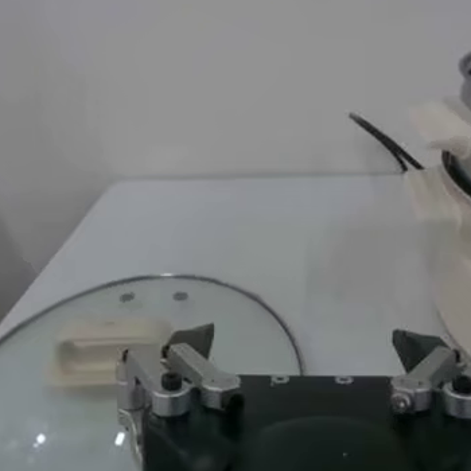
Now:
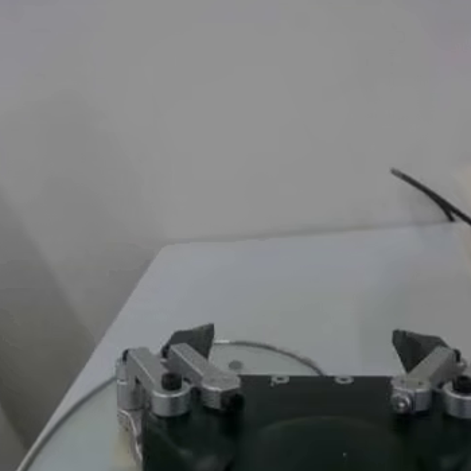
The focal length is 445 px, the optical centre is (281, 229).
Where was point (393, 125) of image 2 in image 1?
[353, 70]
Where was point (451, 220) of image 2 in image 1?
[403, 169]
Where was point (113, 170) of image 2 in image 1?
[57, 97]
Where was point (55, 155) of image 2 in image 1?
out of view
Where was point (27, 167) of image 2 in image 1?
out of view
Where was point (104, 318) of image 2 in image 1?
[46, 256]
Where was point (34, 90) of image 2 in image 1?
out of view
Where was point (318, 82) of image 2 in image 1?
[279, 17]
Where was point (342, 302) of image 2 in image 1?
[291, 243]
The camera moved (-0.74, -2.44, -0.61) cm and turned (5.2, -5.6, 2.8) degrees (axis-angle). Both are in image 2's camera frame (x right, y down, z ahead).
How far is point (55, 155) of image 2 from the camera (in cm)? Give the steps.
Same point in image 1: out of view, so can't triangulate
Estimated depth ≈ 65.9 cm
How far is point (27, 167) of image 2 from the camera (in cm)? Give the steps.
Same point in image 1: out of view, so can't triangulate
Estimated depth ≈ 67.0 cm
